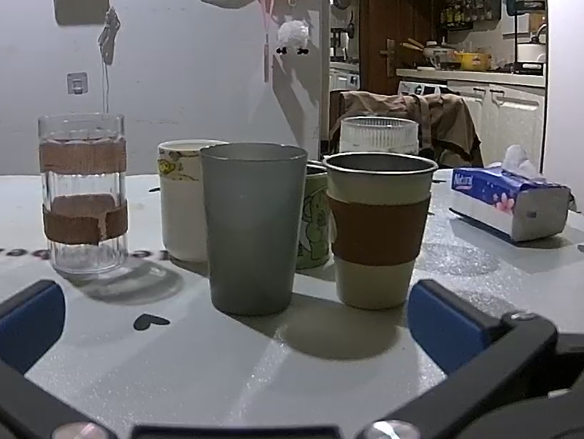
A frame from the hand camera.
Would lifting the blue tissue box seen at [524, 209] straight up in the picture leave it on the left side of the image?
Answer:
no
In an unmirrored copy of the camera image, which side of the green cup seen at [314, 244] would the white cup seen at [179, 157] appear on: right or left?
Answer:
left
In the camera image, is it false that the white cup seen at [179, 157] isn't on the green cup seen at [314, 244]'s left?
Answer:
yes
